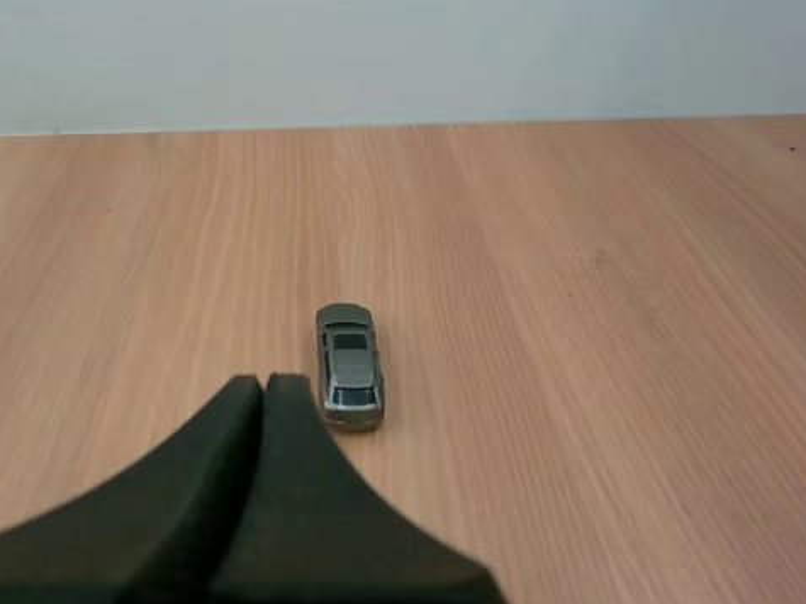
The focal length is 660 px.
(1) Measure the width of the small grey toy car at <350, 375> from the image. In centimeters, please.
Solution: 2.4cm
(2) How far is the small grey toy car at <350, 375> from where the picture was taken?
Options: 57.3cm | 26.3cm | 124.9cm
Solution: 26.3cm
